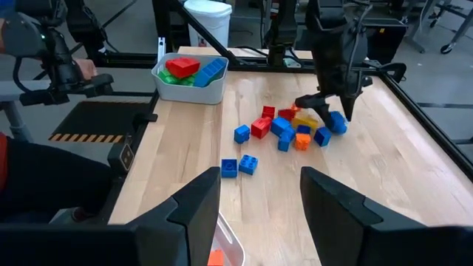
**If the picture were mirrored top-to-bottom, would the small red cube at 268,109 then sit nearer the top edge than the red block at 182,66?**
yes

**If a robot mixed up left and right and fetched what it thought was the left one of the small red cube at 268,109 and the red block at 182,66 in this image, which would it bring, the small red cube at 268,109 or the red block at 182,66?**
the small red cube

**To carry the small red cube at 268,109 over to the red block at 182,66, should the arm head toward the right side of the frame?**
no

